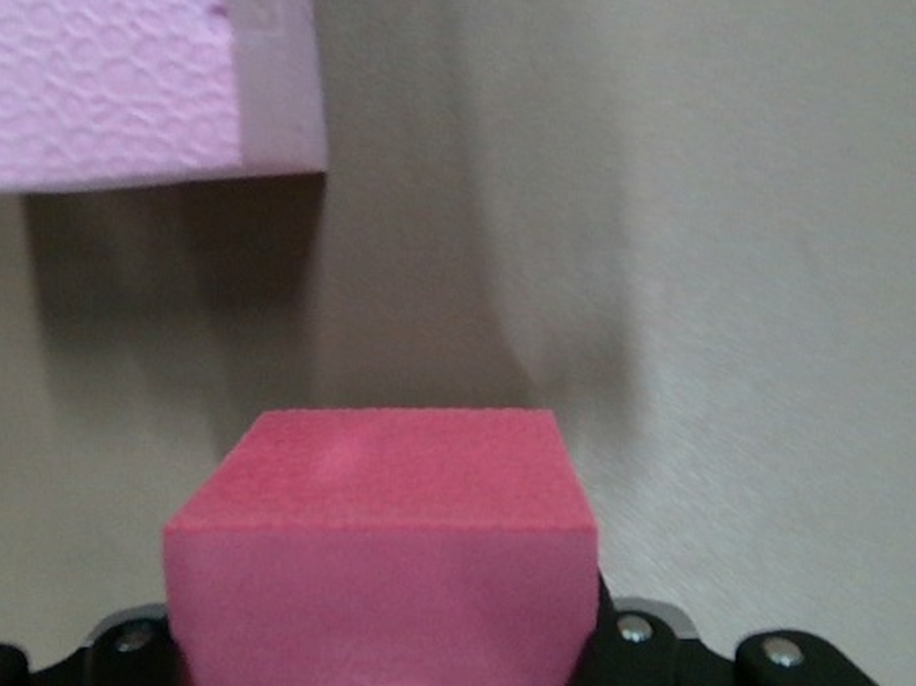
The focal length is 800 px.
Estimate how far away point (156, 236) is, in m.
0.172
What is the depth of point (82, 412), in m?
0.178
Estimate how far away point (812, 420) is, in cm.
17.2
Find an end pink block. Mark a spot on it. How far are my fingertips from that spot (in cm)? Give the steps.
Where the fingertips would meet: at (405, 549), depth: about 16.4 cm
End pink block: at (382, 574), depth: about 10.6 cm
Forward = object depth - fingertip depth = 10.6 - 16.4 = -5.8 cm
Right of the fingertips: about 0.1 cm
Down from the fingertips: about -1.8 cm
Distance = sqrt(forward^2 + right^2 + down^2) = sqrt((-5.8)^2 + 0.1^2 + (-1.8)^2) = 6.1 cm
